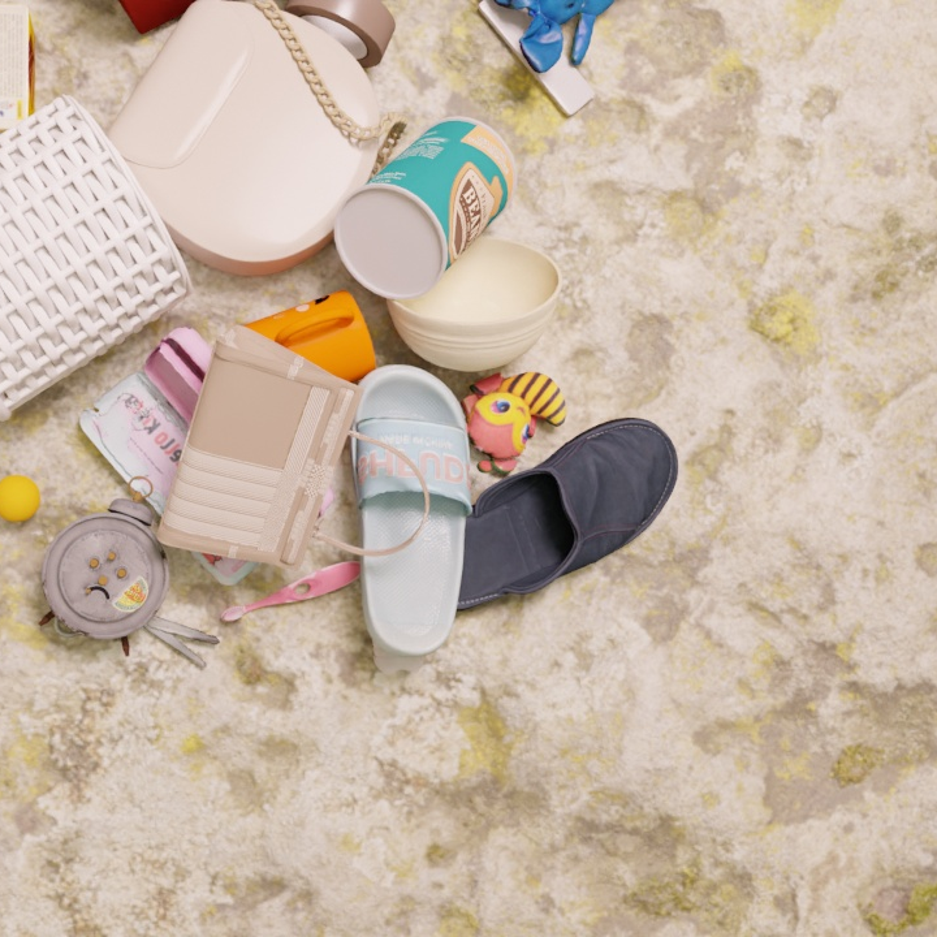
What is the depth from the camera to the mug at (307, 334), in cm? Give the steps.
Edge pixels: (247, 328), (348, 292)
Actual size across the view ≈ 9.0 cm
Size in the image = √((348 − 247)² + (328 − 292)²) = 107 px
Focal length ≈ 1190 px
Distance from the camera = focal length × actual size / size in the image = 1190 × 9.0 / 107 = 100.1 cm
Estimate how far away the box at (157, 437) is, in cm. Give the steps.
Edge pixels: (98, 399), (253, 570)
Actual size across the view ≈ 19.6 cm
Size in the image = √((253 − 98)² + (570 − 399)²) = 231 px
Distance from the camera = focal length × actual size / size in the image = 1190 × 19.6 / 231 = 101.0 cm
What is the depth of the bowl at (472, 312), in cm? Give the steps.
Edge pixels: (415, 353), (553, 261)
Actual size across the view ≈ 14.2 cm
Size in the image = √((553 − 415)² + (353 − 261)²) = 166 px
Distance from the camera = focal length × actual size / size in the image = 1190 × 14.2 / 166 = 101.8 cm
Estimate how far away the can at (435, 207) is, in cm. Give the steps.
Edge pixels: (354, 279), (499, 135)
Actual size across the view ≈ 17.0 cm
Size in the image = √((499 − 354)² + (279 − 135)²) = 204 px
Distance from the camera = focal length × actual size / size in the image = 1190 × 17.0 / 204 = 99.2 cm
